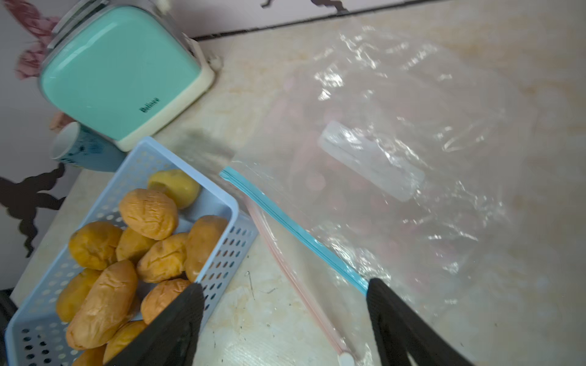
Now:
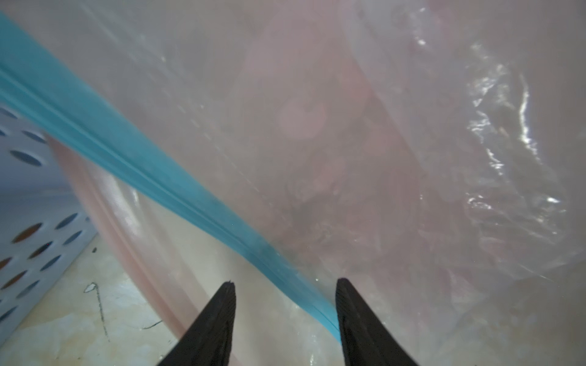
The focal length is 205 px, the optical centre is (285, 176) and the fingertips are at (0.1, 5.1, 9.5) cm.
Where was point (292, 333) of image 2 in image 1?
[339, 296]
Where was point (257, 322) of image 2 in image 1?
[318, 288]
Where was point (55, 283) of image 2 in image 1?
[234, 273]
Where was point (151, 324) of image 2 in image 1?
[270, 291]
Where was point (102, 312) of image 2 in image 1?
[251, 285]
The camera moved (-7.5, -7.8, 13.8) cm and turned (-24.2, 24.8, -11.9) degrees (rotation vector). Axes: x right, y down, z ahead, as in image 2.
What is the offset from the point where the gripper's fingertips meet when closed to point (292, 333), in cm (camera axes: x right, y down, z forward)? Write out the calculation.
Match in image 1: (339, 296)
Lens distortion: small
With the camera's turn undone = (339, 296) rotated by (24.2, -24.8, 11.9) degrees = (233, 196)
Shift in y = 196 - 333 = -137 px
Pixels from centre = 196 - 176 = 20 px
Depth = (focal length * move down - pixels from centre * move ahead) / shift = (205 * (-7.8) - 20 * 13.8) / (-137) = (-1599 - 276) / (-137) = -1875 / (-137) = 13.7 cm
Right of the camera: about 0.5 cm
Down from the camera: about 9.8 cm
From the fingertips = (right, down, depth) - fingertips = (0.5, 9.8, 13.7) - (0.1, 5.1, 9.5) = (0.4, 4.7, 4.2) cm
Between the fingers? no
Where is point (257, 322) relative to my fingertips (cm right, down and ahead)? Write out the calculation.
Match in image 1: (318, 288)
Lens distortion: small
With the camera's turn undone = (318, 288) rotated by (24.2, -24.8, 11.9) degrees = (215, 189)
Shift in y = 189 - 322 = -133 px
Pixels from centre = 189 - 176 = 13 px
Depth = (focal length * move down - pixels from centre * move ahead) / shift = (205 * (-7.8) - 13 * 13.8) / (-133) = (-1599 - 179.4) / (-133) = -1778.4 / (-133) = 13.4 cm
Right of the camera: about -1.9 cm
Down from the camera: about 8.9 cm
From the fingertips = (right, down, depth) - fingertips = (-1.9, 8.9, 13.4) - (0.1, 5.1, 9.5) = (-2.0, 3.8, 3.9) cm
Between the fingers? no
